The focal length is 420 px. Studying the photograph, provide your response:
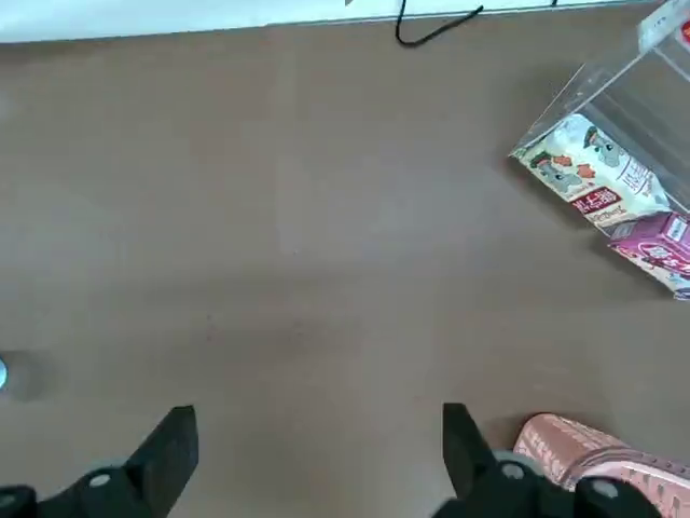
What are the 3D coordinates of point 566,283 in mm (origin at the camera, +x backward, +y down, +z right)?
(-590, 32, 313)

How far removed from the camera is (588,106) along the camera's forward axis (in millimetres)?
460

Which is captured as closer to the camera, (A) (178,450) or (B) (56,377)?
(A) (178,450)

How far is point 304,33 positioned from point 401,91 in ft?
0.516

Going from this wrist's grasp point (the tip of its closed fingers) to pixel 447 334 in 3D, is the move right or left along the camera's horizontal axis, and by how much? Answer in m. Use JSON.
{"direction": "right", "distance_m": 0.153}

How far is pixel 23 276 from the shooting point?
0.593m

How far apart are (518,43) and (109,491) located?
66.9cm

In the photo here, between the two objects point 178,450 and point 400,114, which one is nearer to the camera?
point 178,450

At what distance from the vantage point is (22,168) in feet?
1.926

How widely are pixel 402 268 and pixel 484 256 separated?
0.117 m

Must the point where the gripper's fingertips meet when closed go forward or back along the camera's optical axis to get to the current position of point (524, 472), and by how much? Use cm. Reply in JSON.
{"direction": "back", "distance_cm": 6.1}

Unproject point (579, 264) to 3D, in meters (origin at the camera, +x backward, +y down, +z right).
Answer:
(-0.589, 0.006, 0.331)

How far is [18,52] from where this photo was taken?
58.2 centimetres

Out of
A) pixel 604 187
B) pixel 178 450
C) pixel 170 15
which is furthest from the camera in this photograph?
pixel 170 15

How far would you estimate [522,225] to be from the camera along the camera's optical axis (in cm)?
58.7

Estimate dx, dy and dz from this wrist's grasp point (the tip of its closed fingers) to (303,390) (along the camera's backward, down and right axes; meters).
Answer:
(-0.445, 0.131, -0.053)

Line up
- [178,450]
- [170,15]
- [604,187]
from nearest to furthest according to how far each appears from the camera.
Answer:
[178,450] < [604,187] < [170,15]

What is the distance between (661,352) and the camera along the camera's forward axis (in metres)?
0.593

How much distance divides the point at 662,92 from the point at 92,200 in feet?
2.360

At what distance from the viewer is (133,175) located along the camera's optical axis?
0.588m

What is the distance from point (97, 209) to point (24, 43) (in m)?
0.250

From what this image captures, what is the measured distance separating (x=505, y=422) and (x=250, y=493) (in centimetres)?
38.5

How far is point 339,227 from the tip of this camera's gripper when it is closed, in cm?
44.6

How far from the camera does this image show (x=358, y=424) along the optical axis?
23.69 inches

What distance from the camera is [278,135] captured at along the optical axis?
585mm

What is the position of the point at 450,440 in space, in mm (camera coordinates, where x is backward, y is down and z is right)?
(-128, 56, 32)

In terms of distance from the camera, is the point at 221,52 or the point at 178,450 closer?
the point at 178,450
